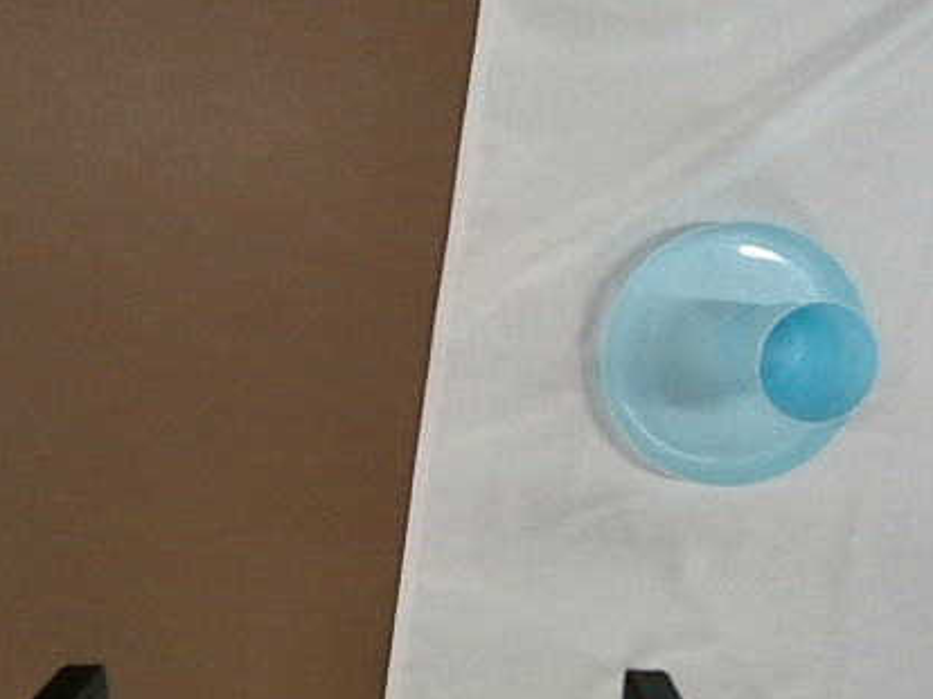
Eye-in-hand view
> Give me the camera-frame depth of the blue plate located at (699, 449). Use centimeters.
It's roughly 62.0 cm from the lens.
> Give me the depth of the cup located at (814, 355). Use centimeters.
It's roughly 53.8 cm from the lens.
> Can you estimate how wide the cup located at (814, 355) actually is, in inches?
roughly 2.8 in
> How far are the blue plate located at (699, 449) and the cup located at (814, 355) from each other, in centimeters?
Roughly 11.4 cm in a straight line.
